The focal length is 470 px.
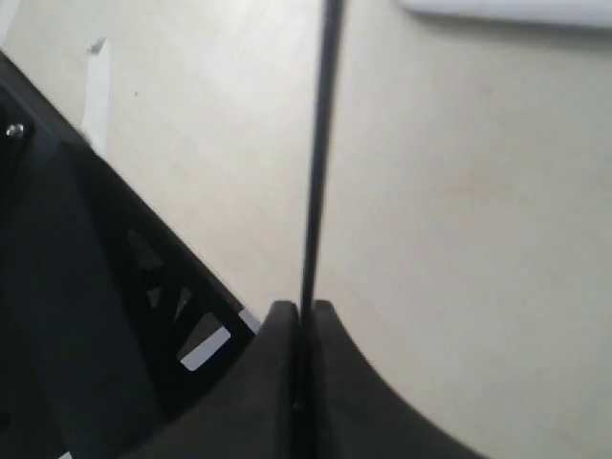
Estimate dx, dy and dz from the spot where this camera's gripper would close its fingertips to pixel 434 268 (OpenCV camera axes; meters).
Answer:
(0.051, -0.009, 0.063)

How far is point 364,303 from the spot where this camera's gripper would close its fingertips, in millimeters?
81

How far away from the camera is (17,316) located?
1.008ft

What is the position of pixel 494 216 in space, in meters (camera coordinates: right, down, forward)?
(0.069, 0.003, 0.173)

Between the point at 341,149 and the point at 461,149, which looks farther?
the point at 341,149

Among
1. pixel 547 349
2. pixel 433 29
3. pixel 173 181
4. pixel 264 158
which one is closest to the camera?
pixel 547 349

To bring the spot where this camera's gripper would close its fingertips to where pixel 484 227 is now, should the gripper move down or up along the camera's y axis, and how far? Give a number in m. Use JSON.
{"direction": "up", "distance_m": 0.025}

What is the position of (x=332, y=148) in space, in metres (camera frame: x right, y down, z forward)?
(0.012, -0.026, 0.205)

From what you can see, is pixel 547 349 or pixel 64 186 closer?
pixel 547 349

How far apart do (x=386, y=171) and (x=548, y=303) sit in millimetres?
75

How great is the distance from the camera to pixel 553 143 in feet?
0.540

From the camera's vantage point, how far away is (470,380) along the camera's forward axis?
6.93 inches

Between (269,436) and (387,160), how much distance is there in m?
0.144

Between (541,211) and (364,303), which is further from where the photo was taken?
(364,303)

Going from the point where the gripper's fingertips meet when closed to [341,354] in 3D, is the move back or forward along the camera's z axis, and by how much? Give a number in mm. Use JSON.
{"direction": "back", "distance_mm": 31}

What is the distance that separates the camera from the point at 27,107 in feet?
0.917

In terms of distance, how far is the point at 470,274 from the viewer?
177 mm

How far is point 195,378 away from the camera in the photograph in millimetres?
345

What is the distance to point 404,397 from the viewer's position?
7.39 inches

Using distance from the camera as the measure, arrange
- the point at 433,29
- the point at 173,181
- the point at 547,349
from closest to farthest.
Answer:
the point at 547,349
the point at 433,29
the point at 173,181

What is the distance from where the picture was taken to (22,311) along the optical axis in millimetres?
304

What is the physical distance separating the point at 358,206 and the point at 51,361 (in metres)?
0.238

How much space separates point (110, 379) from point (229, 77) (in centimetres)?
21.7

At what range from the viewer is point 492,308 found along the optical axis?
173 millimetres

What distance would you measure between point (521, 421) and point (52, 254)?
26.0 cm

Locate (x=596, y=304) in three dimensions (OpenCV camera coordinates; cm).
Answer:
(9.6, 3.2, 15.8)
